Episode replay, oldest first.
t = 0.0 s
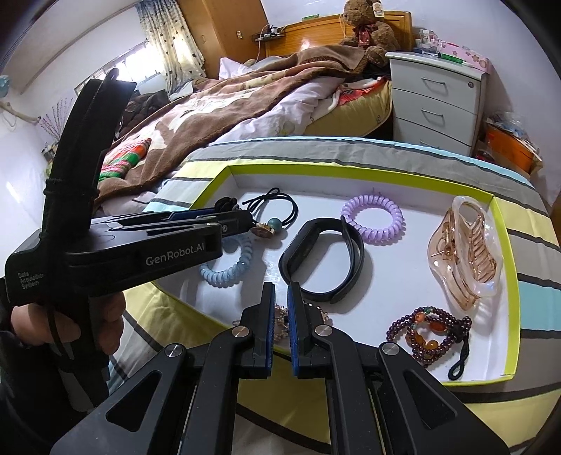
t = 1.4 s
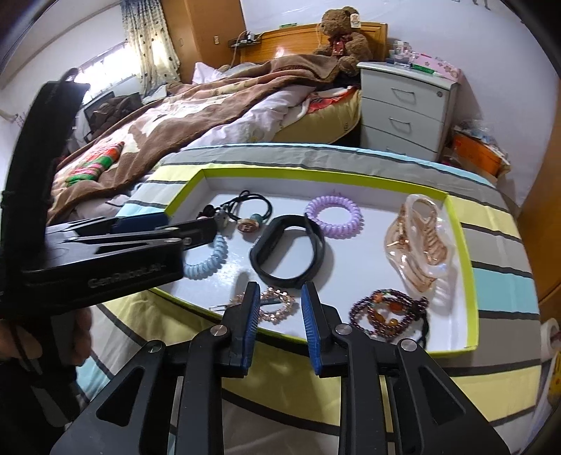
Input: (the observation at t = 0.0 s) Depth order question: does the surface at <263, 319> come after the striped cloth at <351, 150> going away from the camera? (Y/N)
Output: N
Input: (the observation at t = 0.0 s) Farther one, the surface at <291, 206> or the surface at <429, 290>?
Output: the surface at <291, 206>
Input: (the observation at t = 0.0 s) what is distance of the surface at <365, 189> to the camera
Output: approximately 18.1 cm
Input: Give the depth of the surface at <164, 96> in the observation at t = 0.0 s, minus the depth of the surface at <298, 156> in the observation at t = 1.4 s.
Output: 149.8 cm
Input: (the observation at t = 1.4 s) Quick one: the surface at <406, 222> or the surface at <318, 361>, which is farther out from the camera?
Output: the surface at <406, 222>
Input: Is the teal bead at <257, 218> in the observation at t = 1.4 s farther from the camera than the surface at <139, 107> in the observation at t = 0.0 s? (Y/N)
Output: N
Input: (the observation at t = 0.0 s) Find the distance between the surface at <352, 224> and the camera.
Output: approximately 16.7 cm
